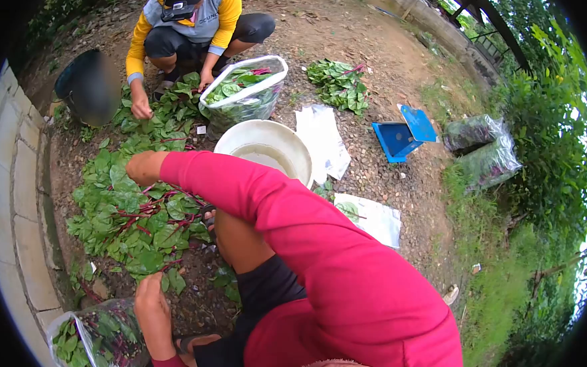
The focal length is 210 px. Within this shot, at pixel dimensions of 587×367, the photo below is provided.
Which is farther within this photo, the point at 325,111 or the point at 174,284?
the point at 325,111

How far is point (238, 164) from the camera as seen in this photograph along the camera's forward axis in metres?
0.305

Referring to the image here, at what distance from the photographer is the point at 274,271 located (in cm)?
38.3

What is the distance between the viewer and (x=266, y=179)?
283 millimetres

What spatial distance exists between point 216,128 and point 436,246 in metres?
1.427

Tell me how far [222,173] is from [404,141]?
49.04 inches

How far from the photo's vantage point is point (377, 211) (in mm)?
1001

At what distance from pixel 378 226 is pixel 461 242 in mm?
1029

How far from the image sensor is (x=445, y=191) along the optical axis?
4.079 feet

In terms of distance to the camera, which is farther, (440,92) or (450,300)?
(440,92)

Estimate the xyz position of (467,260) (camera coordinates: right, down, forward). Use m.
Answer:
(1.448, 0.654, 1.168)

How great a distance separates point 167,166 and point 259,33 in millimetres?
796

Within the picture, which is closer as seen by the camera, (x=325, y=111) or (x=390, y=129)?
(x=325, y=111)

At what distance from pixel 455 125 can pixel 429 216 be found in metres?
0.922

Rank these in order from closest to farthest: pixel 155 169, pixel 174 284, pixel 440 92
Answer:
pixel 155 169 < pixel 174 284 < pixel 440 92

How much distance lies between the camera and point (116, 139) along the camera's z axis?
721mm

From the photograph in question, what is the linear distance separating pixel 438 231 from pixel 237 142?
1373mm

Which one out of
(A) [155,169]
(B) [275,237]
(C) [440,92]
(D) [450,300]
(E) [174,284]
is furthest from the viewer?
(C) [440,92]

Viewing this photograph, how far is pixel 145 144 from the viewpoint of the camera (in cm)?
72.6

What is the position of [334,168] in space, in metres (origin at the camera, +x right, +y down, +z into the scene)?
(0.200, -0.073, 0.985)

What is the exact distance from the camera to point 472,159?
1.283m

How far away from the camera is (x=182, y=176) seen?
31.1 cm

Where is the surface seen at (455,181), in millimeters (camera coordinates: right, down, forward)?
(1277, -14, 1253)
